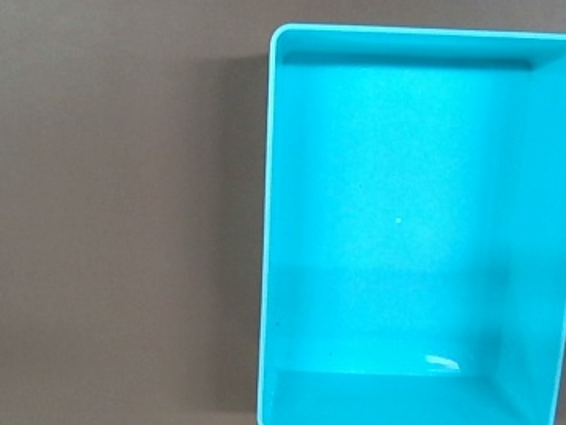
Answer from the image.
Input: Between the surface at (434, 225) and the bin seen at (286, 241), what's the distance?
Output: Around 0.134 m.
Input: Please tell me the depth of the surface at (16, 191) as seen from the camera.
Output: Around 0.549 m.
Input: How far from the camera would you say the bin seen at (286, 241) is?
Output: Around 0.557 m.
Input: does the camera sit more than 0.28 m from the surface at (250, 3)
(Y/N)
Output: Y.
